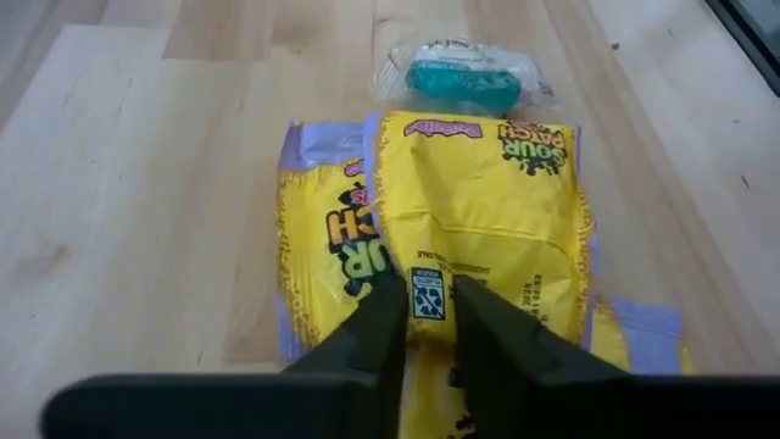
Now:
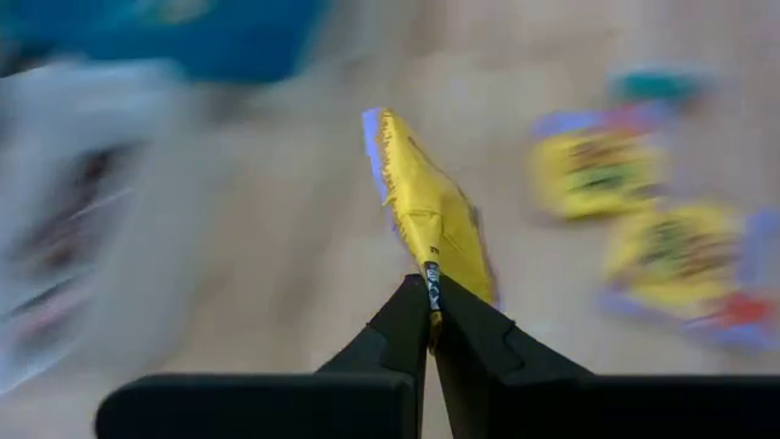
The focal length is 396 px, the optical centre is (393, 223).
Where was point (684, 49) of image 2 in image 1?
[496, 42]
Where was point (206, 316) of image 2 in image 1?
out of view
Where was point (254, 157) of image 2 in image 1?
out of view
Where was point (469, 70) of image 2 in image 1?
[155, 50]
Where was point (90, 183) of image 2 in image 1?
out of view
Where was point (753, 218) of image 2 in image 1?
[632, 311]
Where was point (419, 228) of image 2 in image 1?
moved
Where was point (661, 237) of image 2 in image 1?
hidden
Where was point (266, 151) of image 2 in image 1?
out of view
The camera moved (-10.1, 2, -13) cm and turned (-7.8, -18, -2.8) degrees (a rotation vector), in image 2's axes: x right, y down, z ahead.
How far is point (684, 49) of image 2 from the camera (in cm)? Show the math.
Match in image 1: (496, 42)
Lens distortion: small
Without the rotation = (496, 42) rotated by (7.8, 18, 2.8) degrees = (676, -55)
Parallax in y = -55 - 49 = -104 px
Pixels from centre = -55 - 223 = -278 px
Depth = (focal length * move down - pixels from centre * move ahead) / parallax = (396 * 2 - (-278) * (-13)) / (-104) = (792 - 3614) / (-104) = -2822 / (-104) = 27.1 cm
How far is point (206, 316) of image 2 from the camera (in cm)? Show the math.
Match in image 1: out of view, so can't triangulate
Depth ~ 26.7 cm
